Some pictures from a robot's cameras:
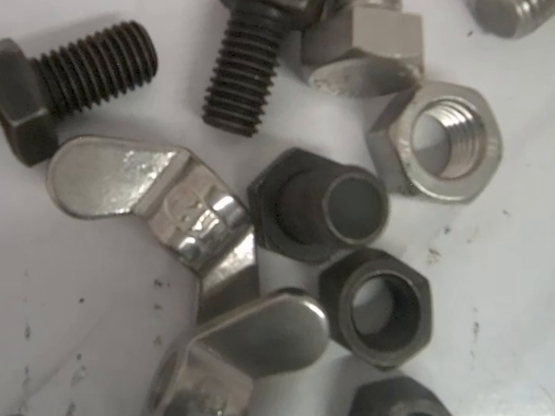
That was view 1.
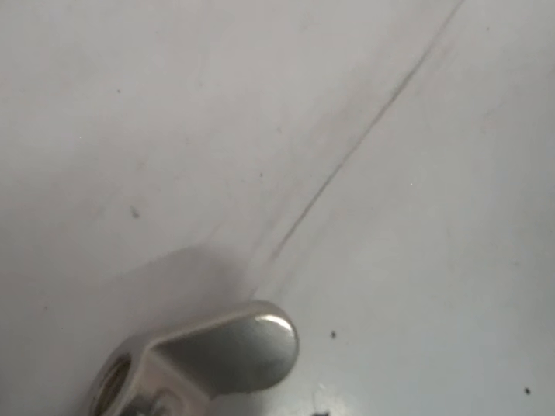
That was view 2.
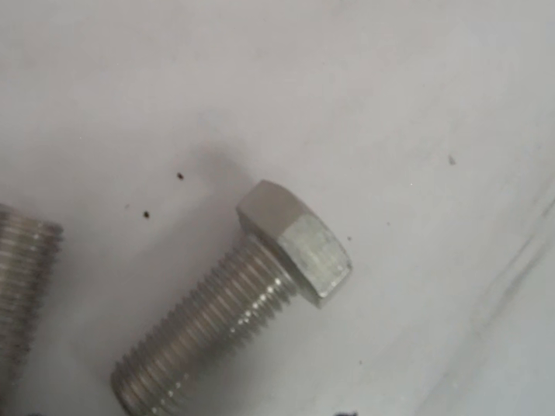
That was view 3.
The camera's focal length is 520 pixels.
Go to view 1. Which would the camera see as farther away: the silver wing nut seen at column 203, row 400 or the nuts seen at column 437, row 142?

the nuts

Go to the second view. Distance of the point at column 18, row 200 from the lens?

9.2 centimetres

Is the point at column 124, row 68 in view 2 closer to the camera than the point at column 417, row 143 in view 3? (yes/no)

yes

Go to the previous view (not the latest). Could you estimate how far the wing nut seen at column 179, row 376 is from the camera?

9.4 centimetres

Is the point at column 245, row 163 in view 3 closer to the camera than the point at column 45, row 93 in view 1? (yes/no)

no

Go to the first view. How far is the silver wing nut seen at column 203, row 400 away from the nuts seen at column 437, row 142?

7.6 centimetres

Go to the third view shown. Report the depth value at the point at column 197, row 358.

10.1 centimetres

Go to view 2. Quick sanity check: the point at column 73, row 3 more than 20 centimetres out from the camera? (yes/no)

no

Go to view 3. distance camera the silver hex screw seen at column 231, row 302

10.2 centimetres

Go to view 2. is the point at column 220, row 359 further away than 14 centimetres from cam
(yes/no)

no

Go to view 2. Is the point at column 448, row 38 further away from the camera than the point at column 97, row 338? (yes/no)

yes

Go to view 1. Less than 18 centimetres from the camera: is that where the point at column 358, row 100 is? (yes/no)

yes

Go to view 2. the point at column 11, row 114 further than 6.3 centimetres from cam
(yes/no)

yes

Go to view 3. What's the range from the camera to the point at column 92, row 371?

10.7 centimetres

